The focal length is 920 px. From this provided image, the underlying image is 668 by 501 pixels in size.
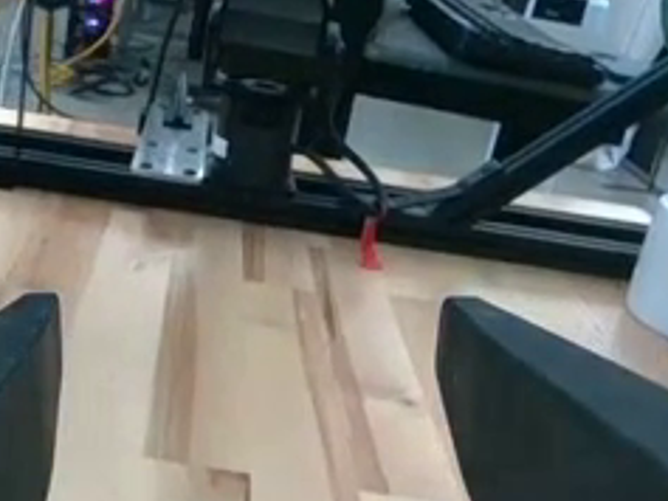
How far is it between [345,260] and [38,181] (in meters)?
0.213

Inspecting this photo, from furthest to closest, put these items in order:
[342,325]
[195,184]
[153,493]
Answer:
1. [195,184]
2. [342,325]
3. [153,493]

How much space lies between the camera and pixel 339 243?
62.3 cm

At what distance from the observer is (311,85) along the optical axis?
601 millimetres

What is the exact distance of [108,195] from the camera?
0.610m

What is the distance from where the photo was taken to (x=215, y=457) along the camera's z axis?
380 millimetres

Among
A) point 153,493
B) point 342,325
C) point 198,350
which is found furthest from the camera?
point 342,325

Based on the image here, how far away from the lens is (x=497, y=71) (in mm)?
1022

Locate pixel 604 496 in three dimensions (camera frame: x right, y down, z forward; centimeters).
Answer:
(2.1, 1.9, 7.9)

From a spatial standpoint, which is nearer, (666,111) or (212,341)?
(212,341)

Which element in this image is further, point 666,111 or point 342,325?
point 666,111

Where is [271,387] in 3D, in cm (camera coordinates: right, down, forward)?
(-3.1, 6.4, 44.1)

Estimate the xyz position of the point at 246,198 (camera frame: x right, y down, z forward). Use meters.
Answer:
(-0.062, -0.036, 0.628)

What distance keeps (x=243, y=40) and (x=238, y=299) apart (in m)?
0.172

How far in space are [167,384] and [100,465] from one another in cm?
6.9

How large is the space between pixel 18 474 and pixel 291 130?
0.552m

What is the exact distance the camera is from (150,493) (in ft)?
1.147

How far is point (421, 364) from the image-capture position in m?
0.493

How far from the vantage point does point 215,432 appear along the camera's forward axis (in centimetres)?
39.6

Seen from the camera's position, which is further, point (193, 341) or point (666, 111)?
point (666, 111)

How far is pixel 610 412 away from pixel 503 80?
3.144 ft

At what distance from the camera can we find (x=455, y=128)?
104.9cm

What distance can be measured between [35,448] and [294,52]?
0.511 meters
